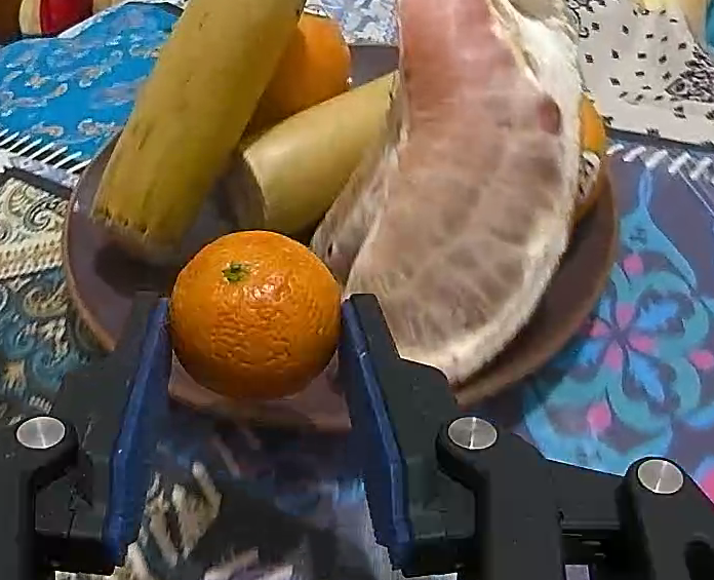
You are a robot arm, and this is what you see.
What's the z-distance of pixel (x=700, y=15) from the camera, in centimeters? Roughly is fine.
41

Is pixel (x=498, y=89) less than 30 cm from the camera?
Yes

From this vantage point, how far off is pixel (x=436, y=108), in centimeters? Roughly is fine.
15

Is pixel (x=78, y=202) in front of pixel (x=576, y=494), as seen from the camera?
No

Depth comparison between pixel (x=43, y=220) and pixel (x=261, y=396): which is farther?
pixel (x=43, y=220)

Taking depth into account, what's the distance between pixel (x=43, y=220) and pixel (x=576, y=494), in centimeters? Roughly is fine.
23

